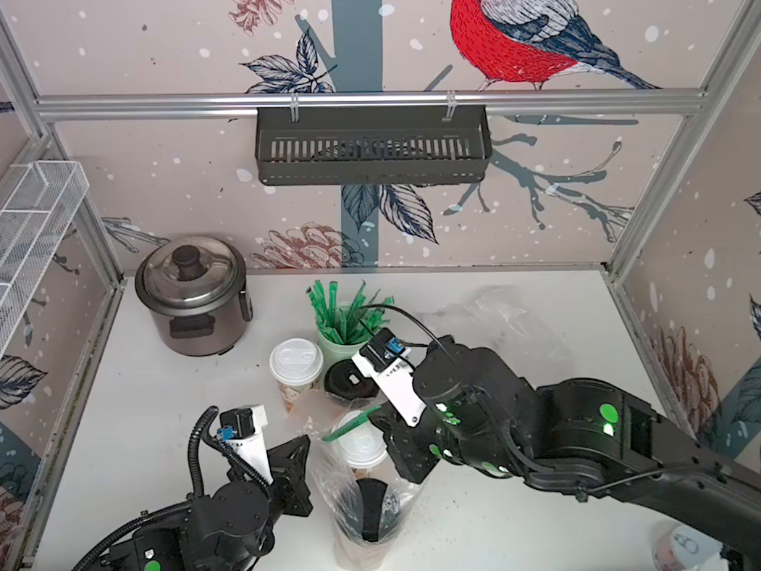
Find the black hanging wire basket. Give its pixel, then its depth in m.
(298, 145), 0.961 m
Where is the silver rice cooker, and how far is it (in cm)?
(197, 300), 94.5 cm
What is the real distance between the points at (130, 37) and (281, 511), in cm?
81.2
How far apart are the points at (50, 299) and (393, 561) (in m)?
0.802
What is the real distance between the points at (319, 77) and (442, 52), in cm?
21.8
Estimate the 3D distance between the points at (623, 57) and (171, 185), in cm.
88.4
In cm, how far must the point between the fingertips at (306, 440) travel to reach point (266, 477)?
9.9
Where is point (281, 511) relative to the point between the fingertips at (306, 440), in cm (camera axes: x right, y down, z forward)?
-2.4, 6.0, -9.5
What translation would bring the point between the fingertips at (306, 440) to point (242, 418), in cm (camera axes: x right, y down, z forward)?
-6.6, -5.2, -11.3
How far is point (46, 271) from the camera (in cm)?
81.5
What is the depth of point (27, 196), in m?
0.903
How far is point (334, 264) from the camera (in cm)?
127.8
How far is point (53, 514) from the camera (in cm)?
89.1
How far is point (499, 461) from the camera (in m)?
0.436
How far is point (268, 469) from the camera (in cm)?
61.0
